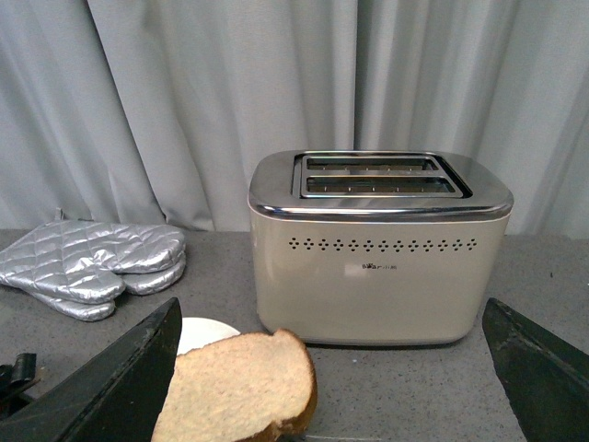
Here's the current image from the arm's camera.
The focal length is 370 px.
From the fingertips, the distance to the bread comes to 22.8 cm.
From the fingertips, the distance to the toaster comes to 24.2 cm.
